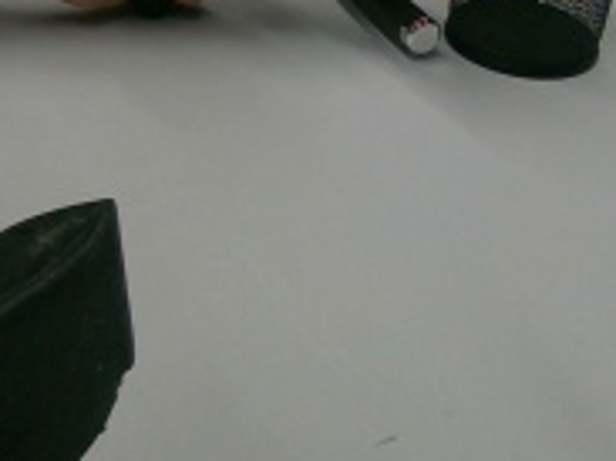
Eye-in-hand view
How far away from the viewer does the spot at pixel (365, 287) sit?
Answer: 24 cm
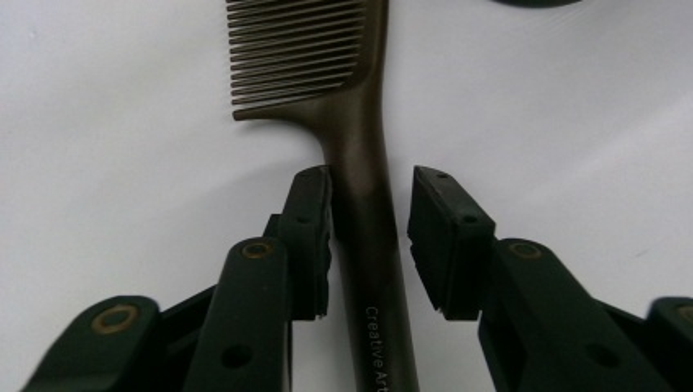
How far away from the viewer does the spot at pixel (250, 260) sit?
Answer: 7 cm
